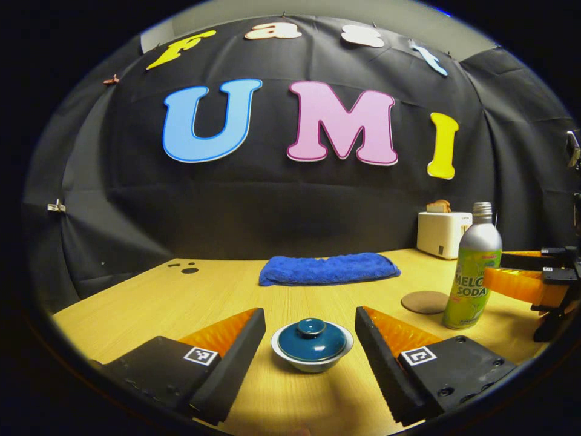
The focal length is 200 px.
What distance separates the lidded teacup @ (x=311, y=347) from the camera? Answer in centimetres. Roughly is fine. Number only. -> 12
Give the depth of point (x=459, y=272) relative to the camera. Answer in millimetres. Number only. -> 147
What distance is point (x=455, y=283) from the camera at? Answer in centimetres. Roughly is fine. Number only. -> 15
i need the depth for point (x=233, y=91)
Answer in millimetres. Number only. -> 475
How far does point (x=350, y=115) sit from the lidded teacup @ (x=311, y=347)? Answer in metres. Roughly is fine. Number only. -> 0.61
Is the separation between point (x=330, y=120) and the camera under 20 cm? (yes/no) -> No.
